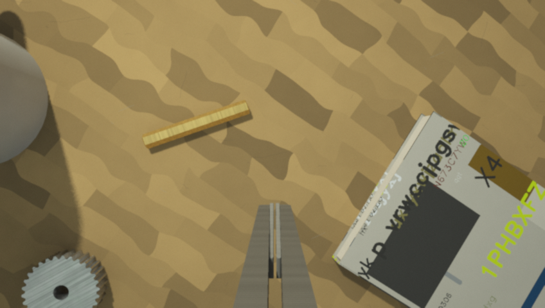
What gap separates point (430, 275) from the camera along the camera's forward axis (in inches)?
9.70

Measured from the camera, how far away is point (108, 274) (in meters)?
0.239

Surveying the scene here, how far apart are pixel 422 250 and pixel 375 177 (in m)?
0.058

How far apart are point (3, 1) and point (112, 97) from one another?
0.289ft

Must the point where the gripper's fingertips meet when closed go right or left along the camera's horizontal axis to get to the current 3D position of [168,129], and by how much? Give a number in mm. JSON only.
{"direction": "left", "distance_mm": 67}

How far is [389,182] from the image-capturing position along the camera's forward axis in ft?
0.796

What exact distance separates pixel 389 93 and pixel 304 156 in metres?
0.075

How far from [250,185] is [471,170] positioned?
0.495 feet

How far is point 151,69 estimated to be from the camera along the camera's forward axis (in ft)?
0.790

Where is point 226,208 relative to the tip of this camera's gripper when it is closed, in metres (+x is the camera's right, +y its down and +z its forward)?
(-0.032, 0.017, 0.120)

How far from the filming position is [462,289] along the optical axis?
0.818 ft

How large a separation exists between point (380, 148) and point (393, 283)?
92mm

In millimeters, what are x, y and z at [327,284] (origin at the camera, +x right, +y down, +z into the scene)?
(38, 91, 255)

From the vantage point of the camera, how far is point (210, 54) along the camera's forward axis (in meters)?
0.245

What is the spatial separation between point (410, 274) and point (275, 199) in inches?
4.06

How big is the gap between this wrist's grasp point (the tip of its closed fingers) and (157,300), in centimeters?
15.9

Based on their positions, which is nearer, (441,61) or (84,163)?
(84,163)

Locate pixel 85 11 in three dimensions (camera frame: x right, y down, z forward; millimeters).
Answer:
(-120, -91, 236)

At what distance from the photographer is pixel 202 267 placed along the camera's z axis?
0.805ft

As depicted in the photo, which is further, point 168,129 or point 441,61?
point 441,61

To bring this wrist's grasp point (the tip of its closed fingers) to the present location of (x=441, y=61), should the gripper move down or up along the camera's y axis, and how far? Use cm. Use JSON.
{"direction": "up", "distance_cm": 8.6}

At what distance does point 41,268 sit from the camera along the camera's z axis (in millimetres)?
219

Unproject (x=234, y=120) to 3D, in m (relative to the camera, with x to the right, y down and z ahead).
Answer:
(-0.026, -0.023, 0.247)

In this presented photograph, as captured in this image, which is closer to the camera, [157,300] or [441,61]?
[157,300]

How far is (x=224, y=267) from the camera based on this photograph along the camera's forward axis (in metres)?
0.247
